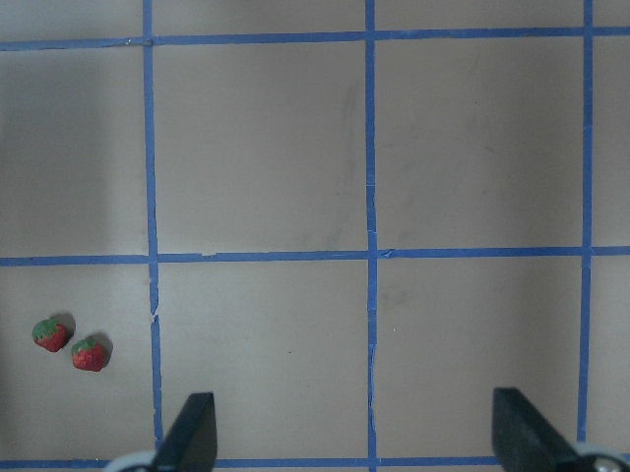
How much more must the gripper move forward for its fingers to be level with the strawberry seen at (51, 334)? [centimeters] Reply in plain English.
Ignoring sideways offset, the strawberry seen at (51, 334) is ahead of the fingertips along the gripper's pointing direction by 31.4 cm.
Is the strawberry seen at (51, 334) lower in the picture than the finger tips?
No.
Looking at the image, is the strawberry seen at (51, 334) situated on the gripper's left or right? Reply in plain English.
The lateral correction needed for the strawberry seen at (51, 334) is to the left.
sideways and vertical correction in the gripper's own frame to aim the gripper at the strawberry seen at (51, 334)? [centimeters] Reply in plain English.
Aligning the claw with the strawberry seen at (51, 334) in the gripper frame takes 29.7 cm to the left and 7.9 cm down.
